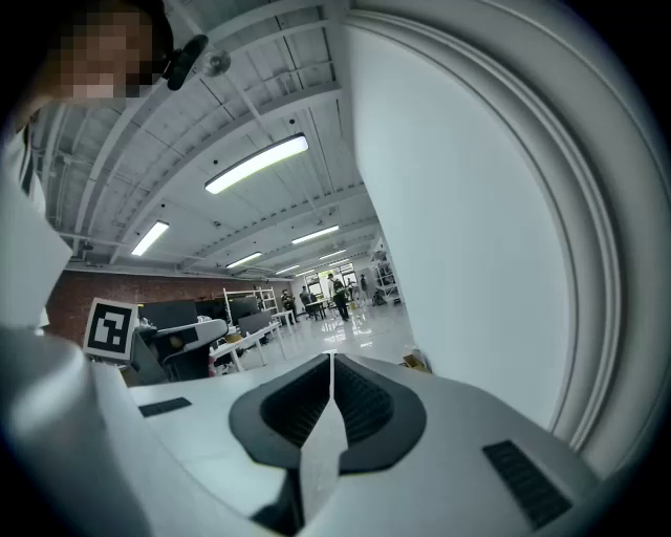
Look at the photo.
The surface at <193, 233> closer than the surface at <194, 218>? no
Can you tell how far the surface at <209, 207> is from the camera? About 224 cm.
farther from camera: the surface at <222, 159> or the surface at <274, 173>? Probably the surface at <274, 173>.
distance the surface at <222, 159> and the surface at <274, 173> Straight line: 80 cm.
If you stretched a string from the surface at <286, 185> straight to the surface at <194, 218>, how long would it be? Somewhere around 187 cm.
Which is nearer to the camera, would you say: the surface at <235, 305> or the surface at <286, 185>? The surface at <235, 305>.
